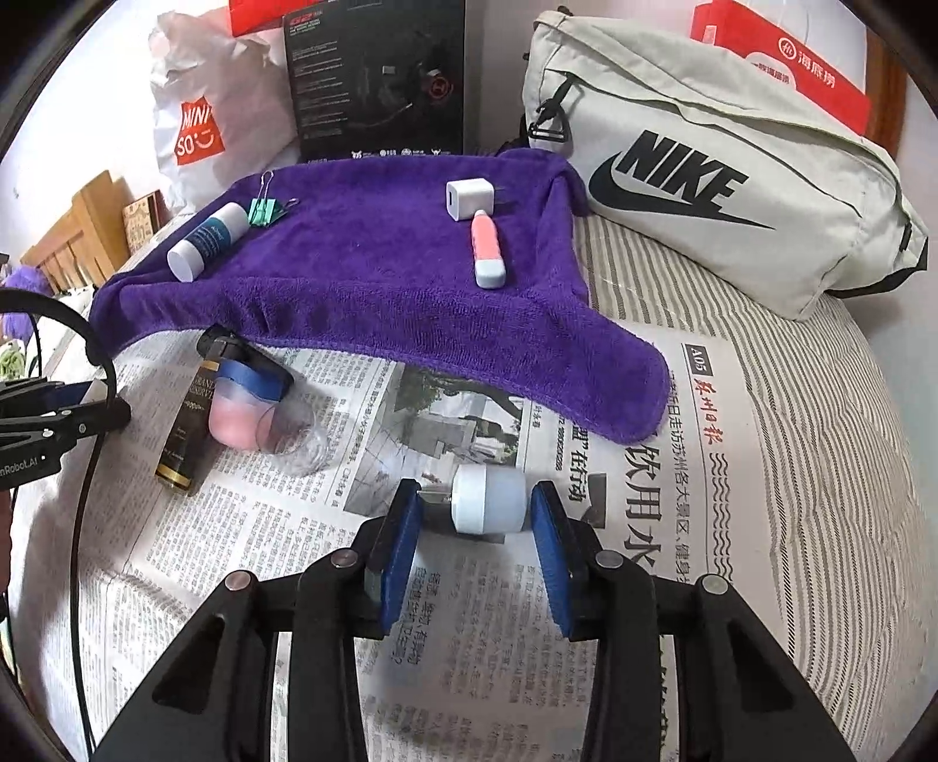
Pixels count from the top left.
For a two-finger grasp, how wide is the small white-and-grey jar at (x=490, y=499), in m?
0.025 m
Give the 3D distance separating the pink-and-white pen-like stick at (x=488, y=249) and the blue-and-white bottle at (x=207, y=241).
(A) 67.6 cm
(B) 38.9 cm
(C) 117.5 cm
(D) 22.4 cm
(D)
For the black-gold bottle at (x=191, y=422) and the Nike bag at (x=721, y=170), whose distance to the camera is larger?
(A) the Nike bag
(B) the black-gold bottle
(A)
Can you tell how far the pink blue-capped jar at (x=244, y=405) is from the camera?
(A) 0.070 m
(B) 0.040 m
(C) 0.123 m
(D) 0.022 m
(C)
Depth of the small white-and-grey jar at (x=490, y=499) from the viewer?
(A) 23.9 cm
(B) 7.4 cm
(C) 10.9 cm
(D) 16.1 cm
(C)
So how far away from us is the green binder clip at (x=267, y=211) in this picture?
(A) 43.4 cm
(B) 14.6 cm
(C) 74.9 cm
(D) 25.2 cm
(D)
